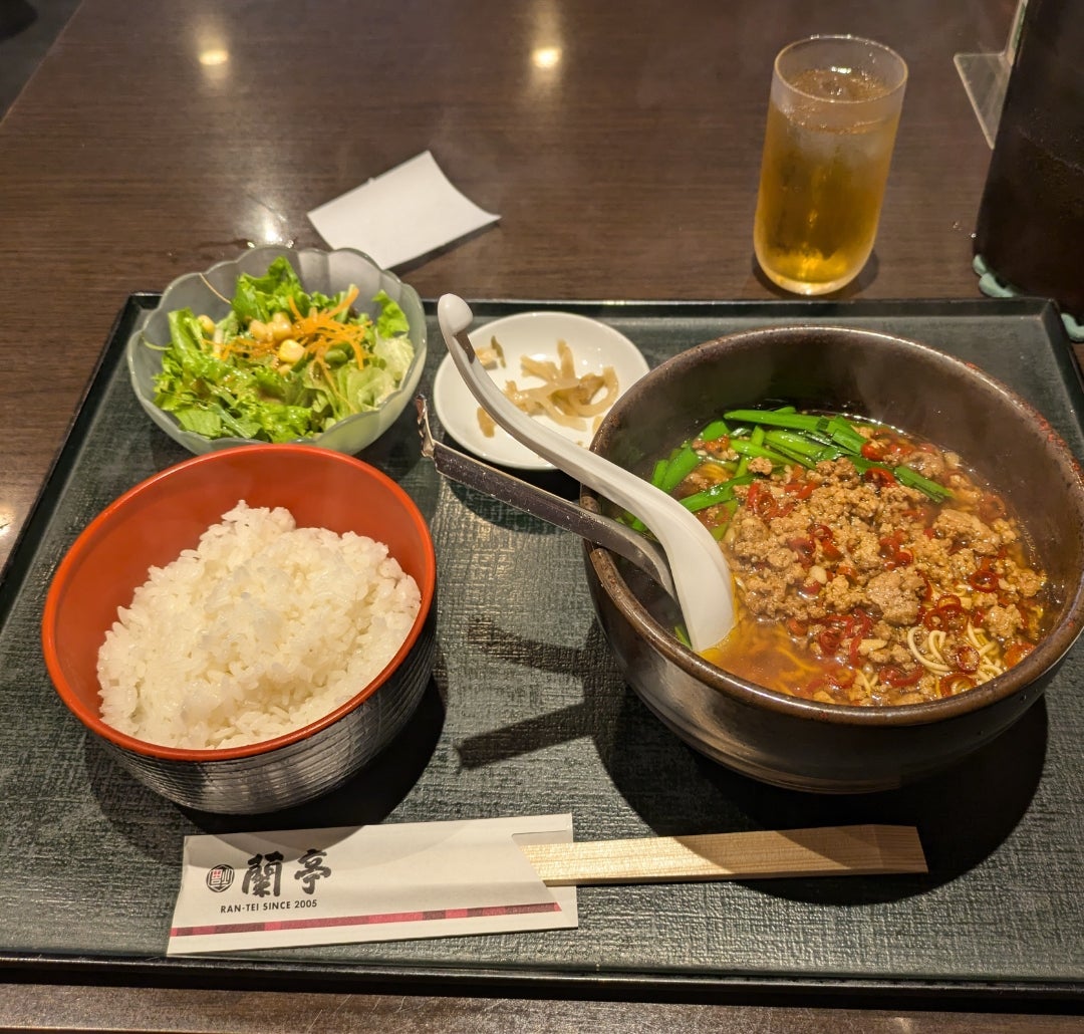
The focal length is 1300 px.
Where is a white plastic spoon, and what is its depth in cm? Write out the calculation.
Pixel: (615, 487)
Opposite edges: (437, 317), (733, 613)
Size in the image = sqrt((733 - 437)^2 + (613 - 317)^2) = 419 px
Physical size: about 12.0 cm
Distance from the camera = focal length * physical size / size in the image = 1300 * 12.0 / 419 = 37.2 cm
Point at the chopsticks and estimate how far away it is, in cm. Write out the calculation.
Pixel: (731, 857)
Opposite edges: (532, 864), (919, 847)
Size in the image = sqrt((919 - 532)^2 + (864 - 847)^2) = 387 px
Physical size: about 11.0 cm
Distance from the camera = focal length * physical size / size in the image = 1300 * 11.0 / 387 = 37.0 cm
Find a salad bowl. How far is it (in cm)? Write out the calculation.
Pixel: (312, 281)
Opposite edges: (127, 348), (425, 328)
Size in the image = sqrt((425 - 127)^2 + (348 - 328)^2) = 299 px
Physical size: about 11.7 cm
Distance from the camera = focal length * physical size / size in the image = 1300 * 11.7 / 299 = 50.9 cm
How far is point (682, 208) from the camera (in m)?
0.602
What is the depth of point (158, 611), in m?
0.412
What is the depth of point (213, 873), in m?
0.374
